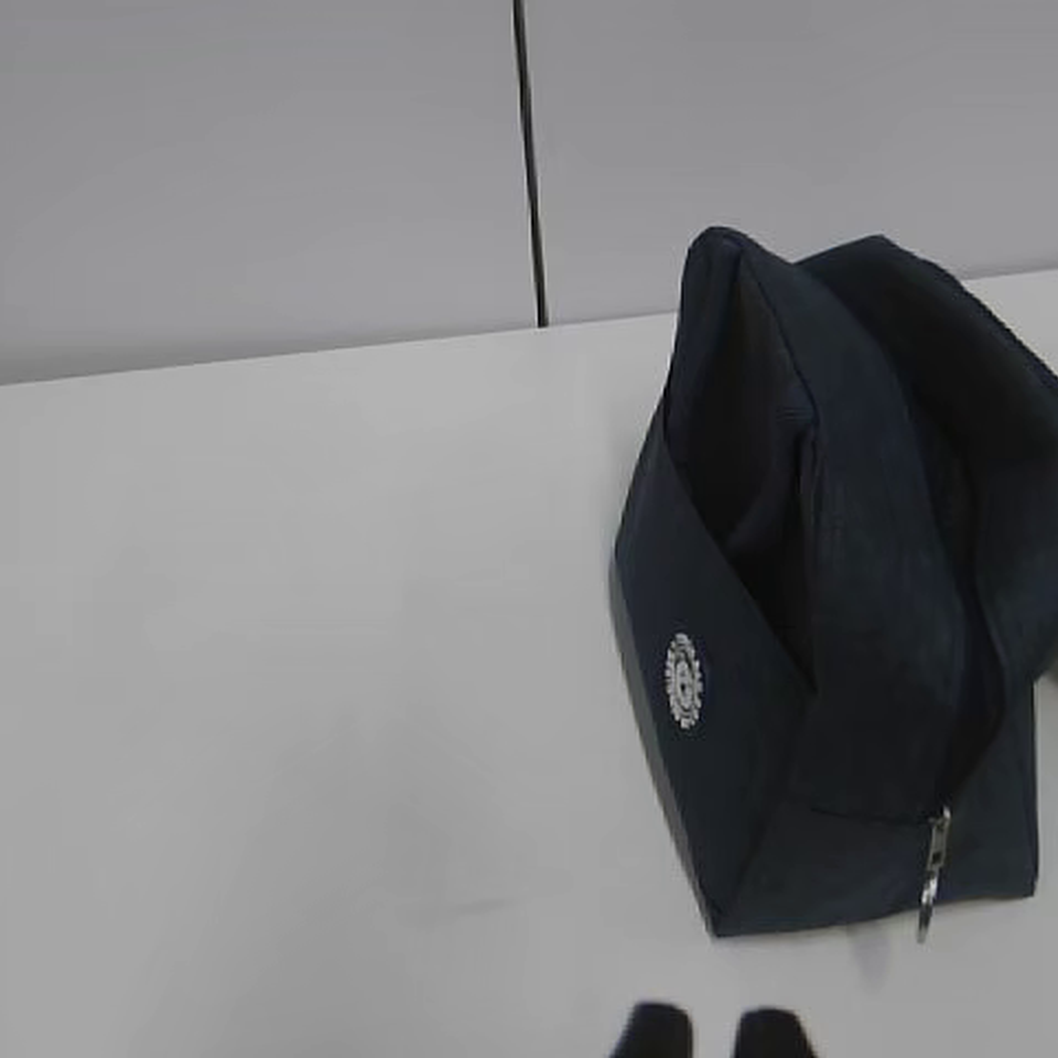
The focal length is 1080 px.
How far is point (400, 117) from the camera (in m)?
0.605
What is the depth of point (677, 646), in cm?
40.7
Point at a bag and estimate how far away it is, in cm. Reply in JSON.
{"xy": [862, 534], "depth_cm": 29.6}
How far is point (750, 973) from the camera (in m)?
0.373
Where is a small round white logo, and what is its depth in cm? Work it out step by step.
Position in the image: (682, 662)
Edges: (683, 633), (683, 728)
Span in the image = 728 − 633 = 95 px
Real span ≈ 3.5 cm
Distance from the camera = focal length × real span ÷ span in the image = 1080 × 3.5 ÷ 95 = 39.8 cm
